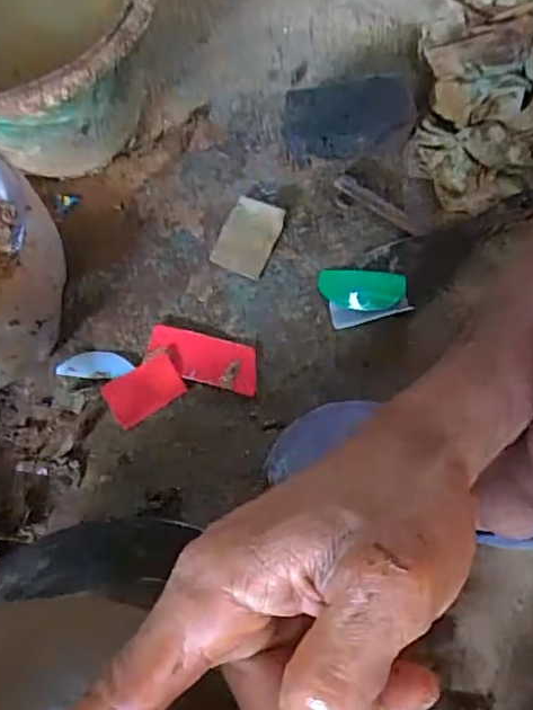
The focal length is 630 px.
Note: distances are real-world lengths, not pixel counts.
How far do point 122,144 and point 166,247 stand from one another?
0.383ft

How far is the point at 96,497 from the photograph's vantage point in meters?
0.562

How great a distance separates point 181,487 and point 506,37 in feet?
1.656

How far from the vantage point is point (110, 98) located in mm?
610

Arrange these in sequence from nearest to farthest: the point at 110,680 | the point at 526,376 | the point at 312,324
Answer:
the point at 110,680 < the point at 526,376 < the point at 312,324

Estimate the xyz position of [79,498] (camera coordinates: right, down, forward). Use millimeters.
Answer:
(-173, 135, 561)

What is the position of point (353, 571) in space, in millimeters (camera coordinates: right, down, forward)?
(23, 58, 159)

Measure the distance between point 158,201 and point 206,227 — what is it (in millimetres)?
57

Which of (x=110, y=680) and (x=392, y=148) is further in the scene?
(x=392, y=148)

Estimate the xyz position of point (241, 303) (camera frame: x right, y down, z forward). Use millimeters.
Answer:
(-25, -46, 632)

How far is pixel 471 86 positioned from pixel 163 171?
312 mm

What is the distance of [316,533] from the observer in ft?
0.568

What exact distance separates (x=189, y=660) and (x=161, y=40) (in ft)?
2.270

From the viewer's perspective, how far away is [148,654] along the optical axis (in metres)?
0.167

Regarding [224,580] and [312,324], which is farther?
[312,324]

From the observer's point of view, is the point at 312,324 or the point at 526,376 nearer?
the point at 526,376

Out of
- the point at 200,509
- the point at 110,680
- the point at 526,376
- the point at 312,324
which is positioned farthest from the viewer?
the point at 312,324

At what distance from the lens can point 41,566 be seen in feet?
1.500

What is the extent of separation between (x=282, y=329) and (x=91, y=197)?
24.2 cm

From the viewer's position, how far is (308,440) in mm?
536

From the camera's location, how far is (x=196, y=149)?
687 millimetres

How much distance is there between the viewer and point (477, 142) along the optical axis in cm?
64.2

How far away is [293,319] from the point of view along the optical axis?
2.043 feet
